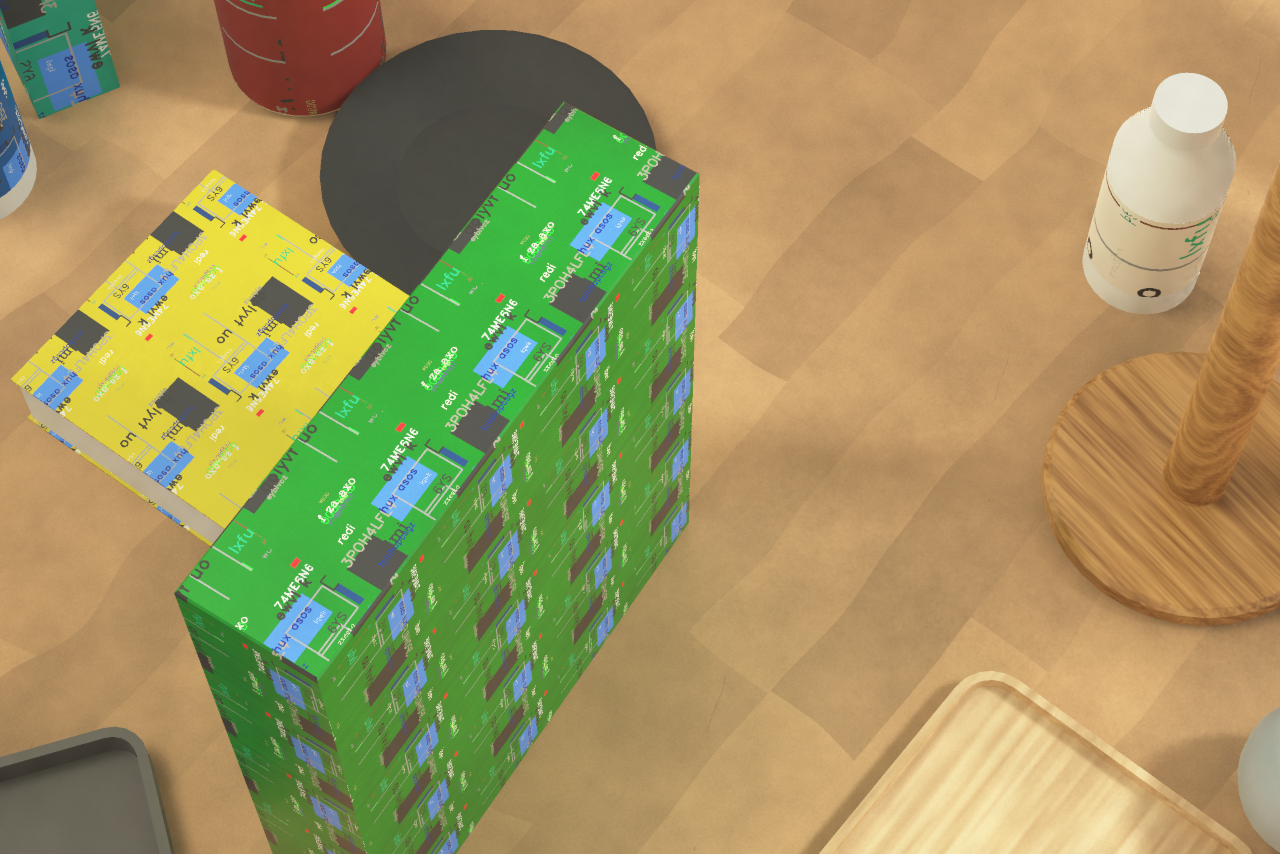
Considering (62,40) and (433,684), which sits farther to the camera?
(62,40)

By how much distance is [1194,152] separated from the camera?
3.587 ft

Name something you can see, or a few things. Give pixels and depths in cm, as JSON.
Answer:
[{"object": "box", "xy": [464, 509], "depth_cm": 85.5}]

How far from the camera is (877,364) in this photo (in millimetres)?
1174

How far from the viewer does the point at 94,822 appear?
1071 millimetres

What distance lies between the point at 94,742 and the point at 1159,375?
0.477 m

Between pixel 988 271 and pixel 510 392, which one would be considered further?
pixel 988 271

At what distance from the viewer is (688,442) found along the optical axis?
3.501 feet

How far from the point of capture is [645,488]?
1.044 meters

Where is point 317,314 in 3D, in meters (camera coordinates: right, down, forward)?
(-0.139, -0.048, 1.145)

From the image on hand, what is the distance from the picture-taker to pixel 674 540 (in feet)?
3.706

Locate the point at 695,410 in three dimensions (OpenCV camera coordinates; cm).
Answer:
(2.4, -0.7, 116.3)

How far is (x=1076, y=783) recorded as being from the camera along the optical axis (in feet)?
3.537

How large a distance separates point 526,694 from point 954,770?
18.0cm

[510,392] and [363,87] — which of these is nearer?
[510,392]

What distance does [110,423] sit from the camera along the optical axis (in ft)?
3.676

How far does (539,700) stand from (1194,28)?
468mm

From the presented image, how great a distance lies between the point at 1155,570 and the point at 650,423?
24.5cm
